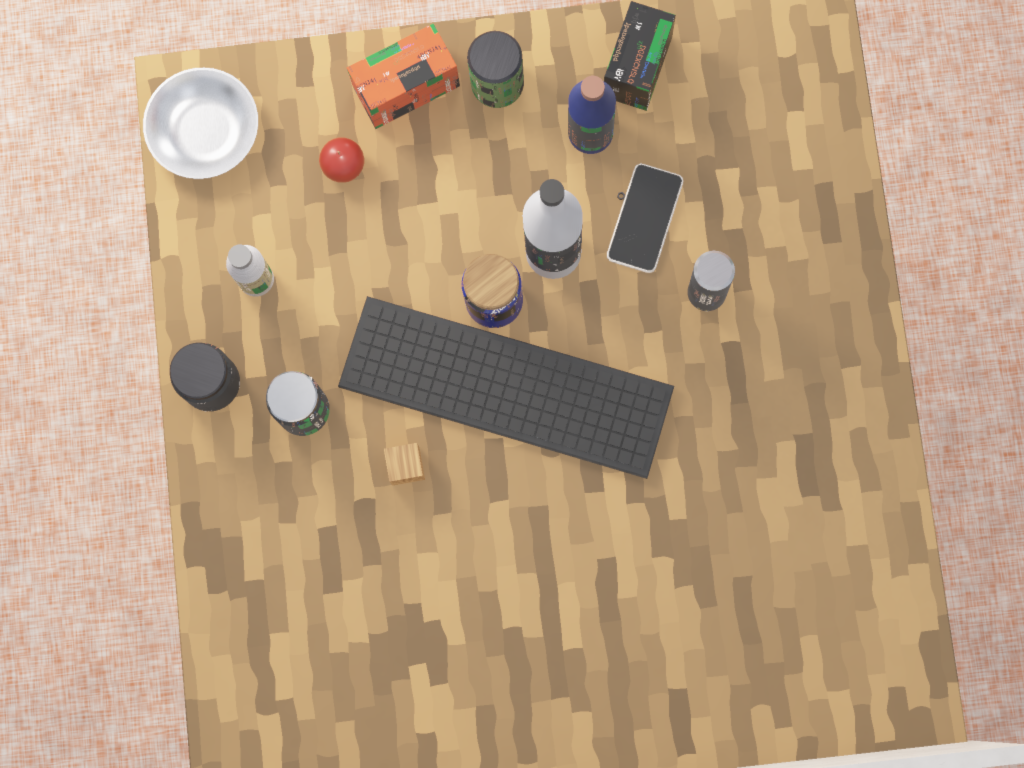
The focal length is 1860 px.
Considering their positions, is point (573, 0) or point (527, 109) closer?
point (527, 109)

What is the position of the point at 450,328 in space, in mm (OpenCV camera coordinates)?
(-83, -75, 2511)

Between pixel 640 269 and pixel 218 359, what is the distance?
58.0cm

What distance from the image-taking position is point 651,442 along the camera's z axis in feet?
8.125

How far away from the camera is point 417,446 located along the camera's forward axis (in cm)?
245.4

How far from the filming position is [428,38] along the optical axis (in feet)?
8.240

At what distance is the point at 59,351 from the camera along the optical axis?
3197 mm

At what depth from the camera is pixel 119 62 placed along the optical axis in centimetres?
328.5

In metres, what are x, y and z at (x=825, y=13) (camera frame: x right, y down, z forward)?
(0.437, -0.516, 2.589)

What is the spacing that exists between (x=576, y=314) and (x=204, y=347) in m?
0.501

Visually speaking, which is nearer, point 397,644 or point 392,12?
point 397,644

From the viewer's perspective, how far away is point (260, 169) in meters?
2.572

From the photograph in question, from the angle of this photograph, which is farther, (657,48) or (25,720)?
(25,720)

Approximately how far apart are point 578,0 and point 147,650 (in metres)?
1.349

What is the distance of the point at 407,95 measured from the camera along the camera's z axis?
2515mm

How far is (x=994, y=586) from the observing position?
3.082 meters

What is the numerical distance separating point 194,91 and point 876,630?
1184mm
